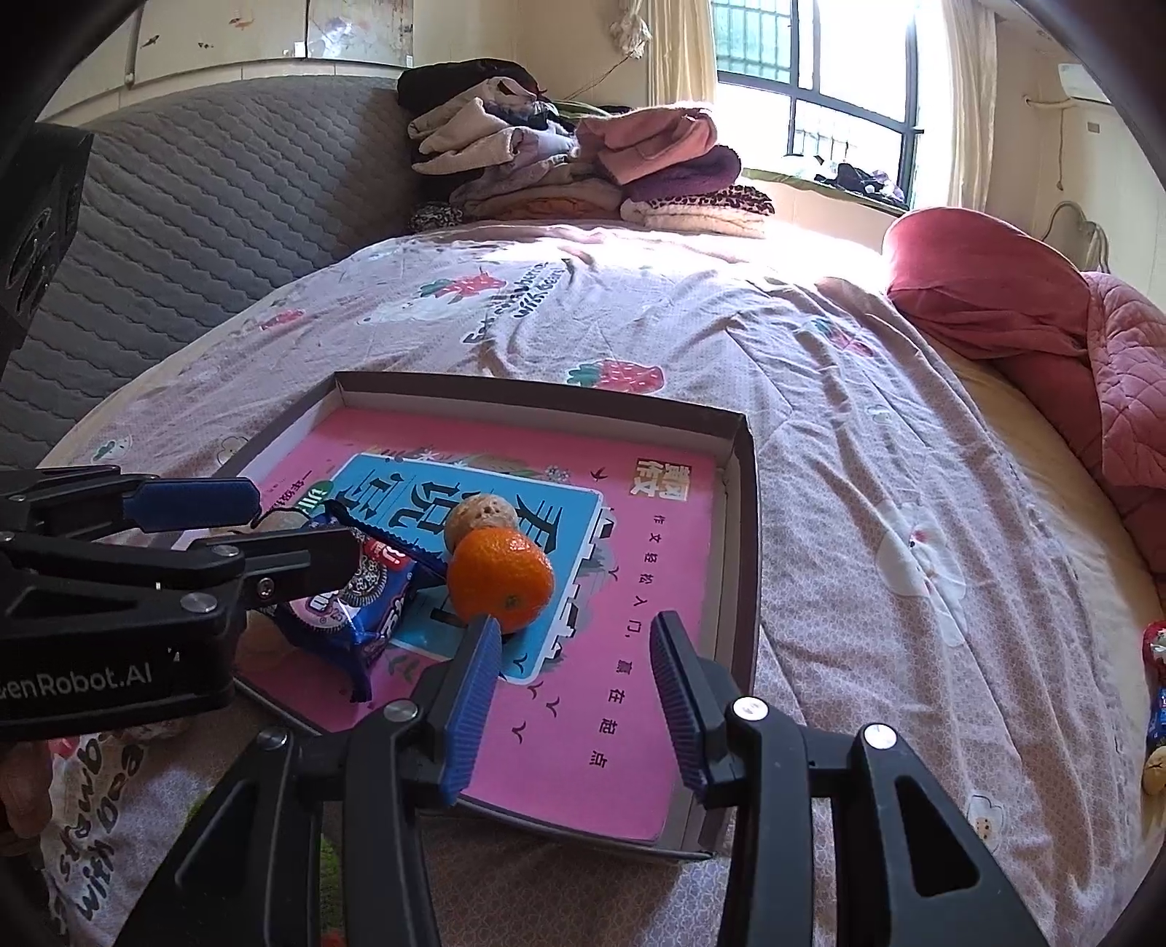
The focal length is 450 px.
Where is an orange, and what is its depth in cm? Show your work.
Position in the image: (500, 573)
Opposite edges: (450, 562), (551, 596)
Apparent span = √((551 - 450)² + (596 - 562)²) = 107 px
Actual span ≈ 4.1 cm
Distance = focal length · actual span / apparent span = 450 · 4.1 / 107 = 17.2 cm
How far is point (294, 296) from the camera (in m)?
0.555
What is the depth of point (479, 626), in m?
0.111
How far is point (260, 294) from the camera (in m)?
0.665
